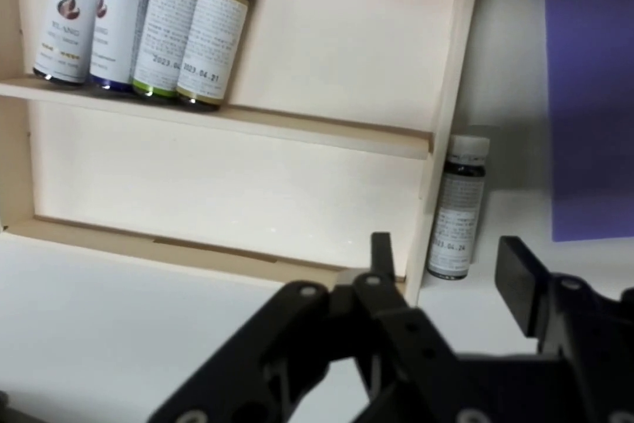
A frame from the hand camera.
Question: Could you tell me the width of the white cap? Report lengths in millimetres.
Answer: Roughly 21 mm.

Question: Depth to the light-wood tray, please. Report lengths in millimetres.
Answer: Close to 209 mm.

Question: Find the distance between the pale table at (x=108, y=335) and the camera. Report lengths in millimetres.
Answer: 295 mm from the camera.

